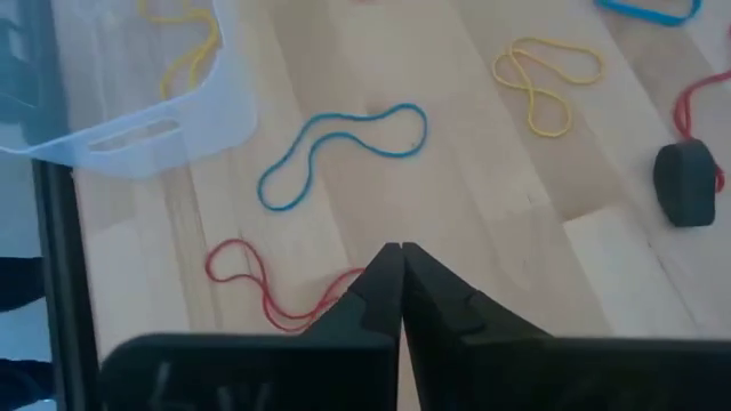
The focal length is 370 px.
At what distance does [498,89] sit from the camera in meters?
0.268

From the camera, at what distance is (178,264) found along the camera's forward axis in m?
0.261

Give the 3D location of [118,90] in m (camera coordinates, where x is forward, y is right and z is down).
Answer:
(0.298, -0.199, -0.093)

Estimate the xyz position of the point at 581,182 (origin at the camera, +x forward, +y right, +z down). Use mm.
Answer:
(247, 145, -16)

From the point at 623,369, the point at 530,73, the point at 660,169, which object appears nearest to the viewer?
the point at 623,369

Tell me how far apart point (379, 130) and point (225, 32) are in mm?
156

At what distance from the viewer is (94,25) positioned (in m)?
0.317

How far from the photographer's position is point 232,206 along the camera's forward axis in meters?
0.267

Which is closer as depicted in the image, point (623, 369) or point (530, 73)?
point (623, 369)

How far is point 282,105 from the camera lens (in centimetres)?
28.1

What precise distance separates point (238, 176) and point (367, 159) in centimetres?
9.5

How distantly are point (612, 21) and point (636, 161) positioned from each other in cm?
11.0

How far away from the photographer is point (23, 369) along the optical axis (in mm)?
254

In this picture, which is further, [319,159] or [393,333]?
[319,159]

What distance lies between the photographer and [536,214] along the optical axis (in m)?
0.245

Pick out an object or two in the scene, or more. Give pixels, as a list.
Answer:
- red band [265,290]

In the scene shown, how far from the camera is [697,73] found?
25.7 centimetres

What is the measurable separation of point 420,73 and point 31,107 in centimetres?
29.6
